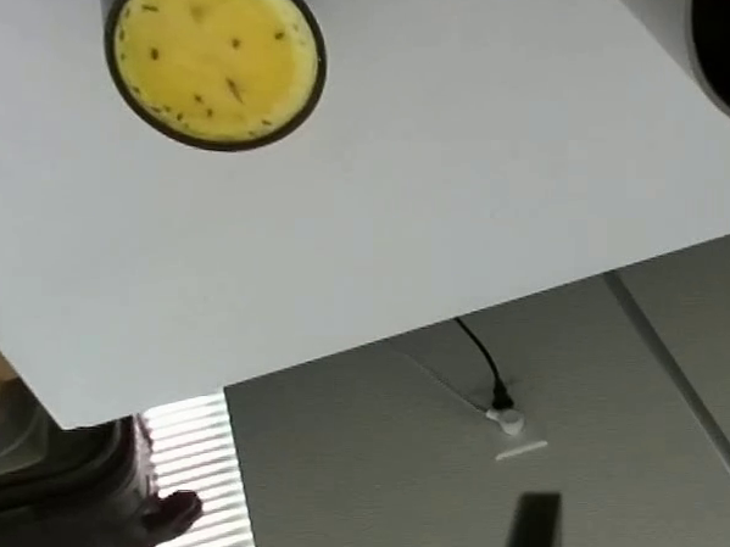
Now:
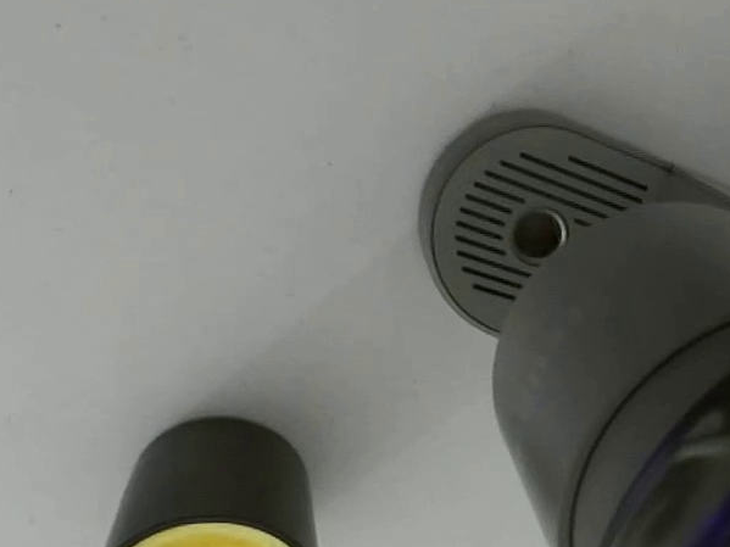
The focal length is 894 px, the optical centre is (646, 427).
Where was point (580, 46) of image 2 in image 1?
out of view
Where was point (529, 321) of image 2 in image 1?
out of view
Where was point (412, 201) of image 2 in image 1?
out of view
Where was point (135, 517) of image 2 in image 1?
out of view
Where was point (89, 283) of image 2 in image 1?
out of view
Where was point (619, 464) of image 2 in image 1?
out of view
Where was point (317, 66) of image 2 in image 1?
out of view
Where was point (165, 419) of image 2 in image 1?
out of view
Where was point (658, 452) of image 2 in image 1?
out of view
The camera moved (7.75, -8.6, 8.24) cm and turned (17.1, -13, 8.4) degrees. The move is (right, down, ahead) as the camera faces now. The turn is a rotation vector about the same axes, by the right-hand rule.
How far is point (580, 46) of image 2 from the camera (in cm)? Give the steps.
Same point in image 1: out of view, so can't triangulate
Depth by eye ≈ 41.5 cm
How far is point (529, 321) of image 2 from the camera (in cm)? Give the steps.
Same point in image 1: out of view, so can't triangulate
Depth by eye ≈ 24.3 cm
